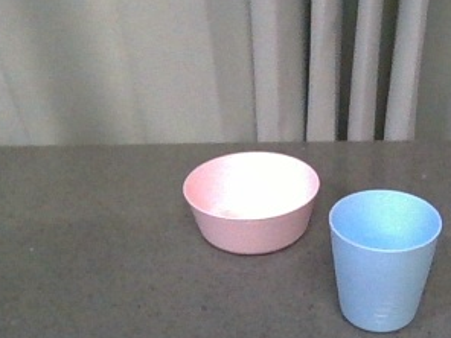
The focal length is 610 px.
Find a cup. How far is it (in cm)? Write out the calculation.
Pixel: (386, 230)
Endpoints: (385, 191), (385, 331)
Apparent size = 331 - 191 = 140 px
True size ≈ 10.3 cm
Depth = focal length × true size / apparent size = 610 × 10.3 / 140 = 44.9 cm
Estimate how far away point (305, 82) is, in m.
0.68
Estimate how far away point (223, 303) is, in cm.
46.5
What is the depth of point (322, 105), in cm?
67.8
